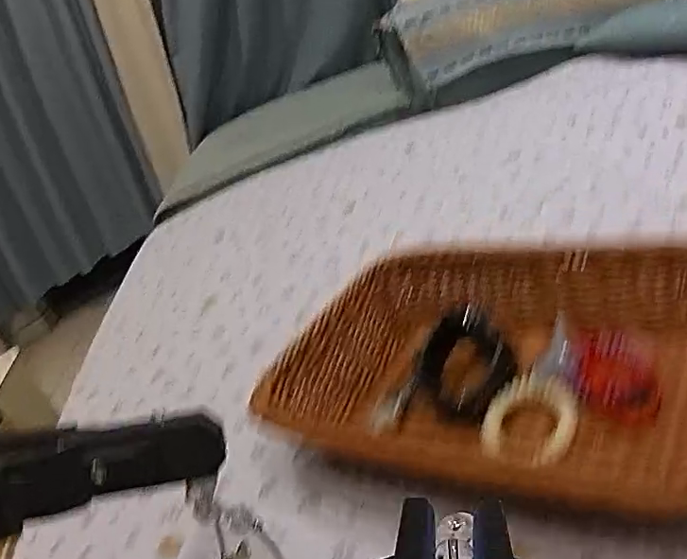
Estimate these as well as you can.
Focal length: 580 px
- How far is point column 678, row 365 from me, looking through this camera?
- About 0.295 m.
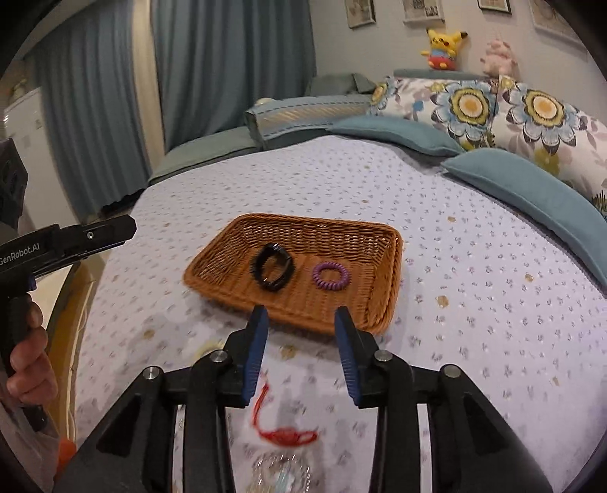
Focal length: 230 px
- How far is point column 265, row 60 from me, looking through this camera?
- About 1.669 m.
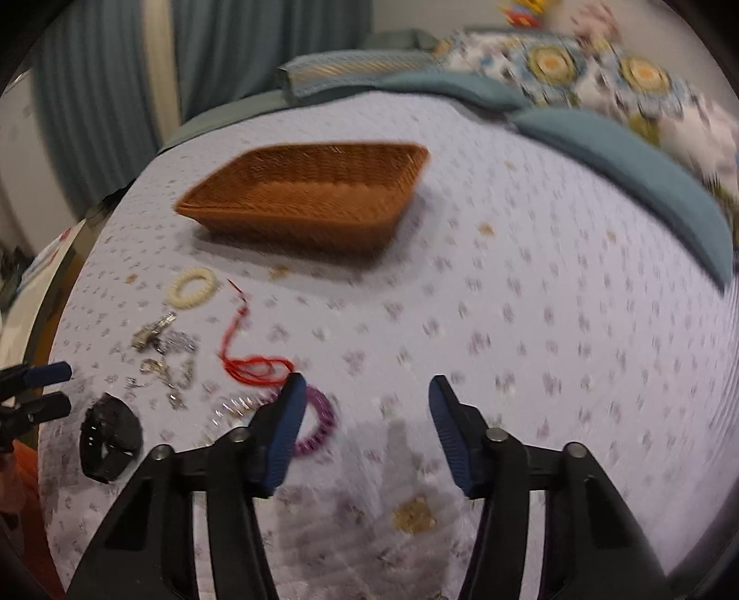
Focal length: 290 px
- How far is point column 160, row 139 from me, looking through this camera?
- About 1.408 m.
